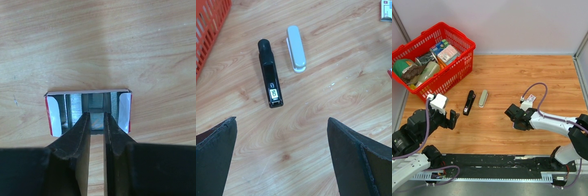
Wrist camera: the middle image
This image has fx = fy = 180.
the grey bar @ (296, 48) along-axis offset from the fingertips:
26.2 centimetres
the grey bar @ (296, 48) offset left or right of the jaws:
Right by 3.0 centimetres
